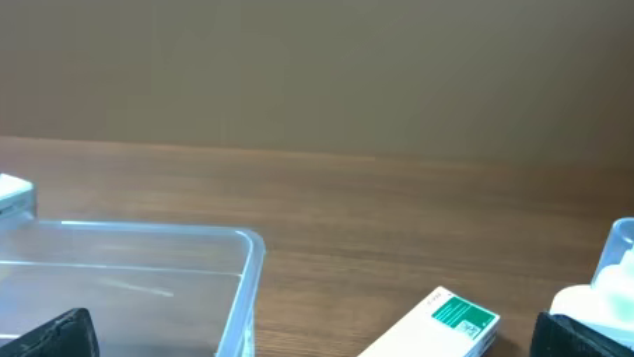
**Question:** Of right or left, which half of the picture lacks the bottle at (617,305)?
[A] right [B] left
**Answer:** B

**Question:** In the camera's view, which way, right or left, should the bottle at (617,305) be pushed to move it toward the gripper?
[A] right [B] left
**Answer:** B

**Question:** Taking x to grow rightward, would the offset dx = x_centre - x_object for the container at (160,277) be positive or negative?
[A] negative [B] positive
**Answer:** B

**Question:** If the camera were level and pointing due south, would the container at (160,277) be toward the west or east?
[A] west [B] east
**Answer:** B

